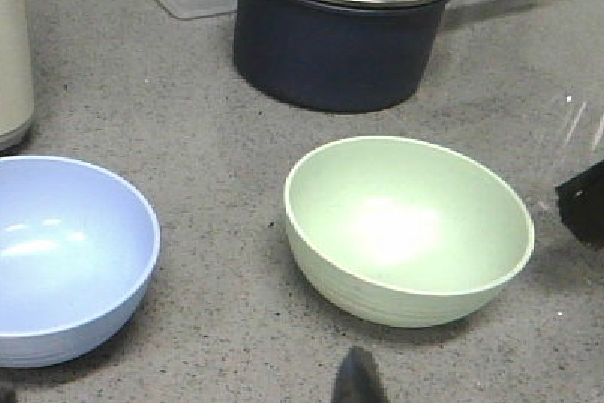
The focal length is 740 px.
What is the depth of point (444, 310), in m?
0.368
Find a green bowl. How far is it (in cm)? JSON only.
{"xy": [405, 231], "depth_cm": 46.1}
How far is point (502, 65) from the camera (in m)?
0.640
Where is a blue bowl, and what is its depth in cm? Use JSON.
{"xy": [21, 256], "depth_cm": 41.9}
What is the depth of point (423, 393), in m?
0.384
